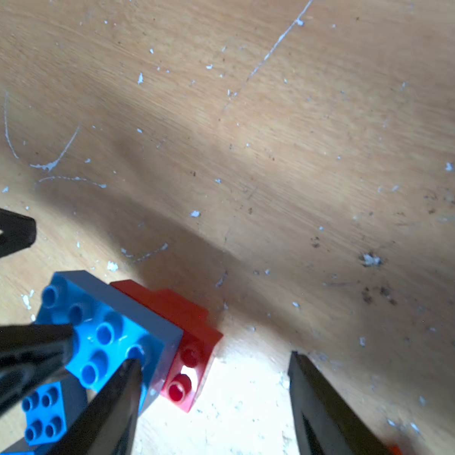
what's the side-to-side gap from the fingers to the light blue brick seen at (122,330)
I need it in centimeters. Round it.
left: 4 centimeters
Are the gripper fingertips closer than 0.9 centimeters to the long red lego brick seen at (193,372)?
no
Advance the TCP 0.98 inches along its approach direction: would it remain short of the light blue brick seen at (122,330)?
no
